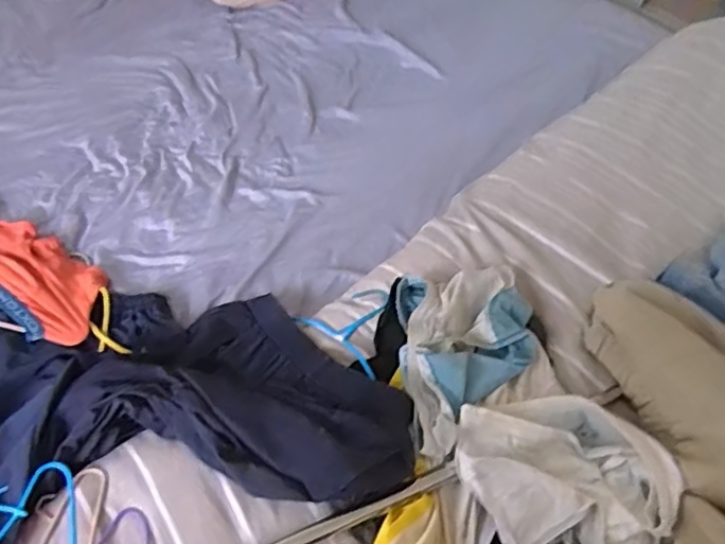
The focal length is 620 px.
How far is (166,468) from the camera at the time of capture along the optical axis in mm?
723

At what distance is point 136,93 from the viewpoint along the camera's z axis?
3.953ft

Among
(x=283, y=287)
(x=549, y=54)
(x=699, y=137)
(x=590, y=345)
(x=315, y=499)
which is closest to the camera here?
(x=315, y=499)

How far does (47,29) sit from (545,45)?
3.609 feet

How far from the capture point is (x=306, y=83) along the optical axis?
49.63 inches

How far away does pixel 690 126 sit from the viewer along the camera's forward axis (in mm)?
1079

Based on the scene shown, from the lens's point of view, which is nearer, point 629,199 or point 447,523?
point 447,523

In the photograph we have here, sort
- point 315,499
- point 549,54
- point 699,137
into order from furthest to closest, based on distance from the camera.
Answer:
point 549,54 → point 699,137 → point 315,499

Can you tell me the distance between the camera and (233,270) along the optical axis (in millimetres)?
972

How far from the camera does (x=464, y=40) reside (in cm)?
138.3

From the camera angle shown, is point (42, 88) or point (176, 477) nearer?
point (176, 477)

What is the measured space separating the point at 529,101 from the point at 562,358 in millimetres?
638

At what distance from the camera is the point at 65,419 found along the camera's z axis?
707 mm

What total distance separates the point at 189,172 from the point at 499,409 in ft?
2.205

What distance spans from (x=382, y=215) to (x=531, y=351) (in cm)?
36.7

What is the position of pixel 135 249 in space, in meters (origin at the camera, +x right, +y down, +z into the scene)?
(-0.370, -0.037, 0.981)

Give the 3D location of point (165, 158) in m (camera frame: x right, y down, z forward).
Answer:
(-0.362, -0.209, 1.106)

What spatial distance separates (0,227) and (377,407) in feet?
2.253

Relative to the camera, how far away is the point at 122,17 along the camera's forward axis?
1.343 meters

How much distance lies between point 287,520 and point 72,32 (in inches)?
45.03

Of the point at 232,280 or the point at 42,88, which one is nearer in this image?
the point at 232,280

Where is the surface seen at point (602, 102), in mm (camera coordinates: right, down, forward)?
(424, -303, 1123)

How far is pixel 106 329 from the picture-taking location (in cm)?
87.8
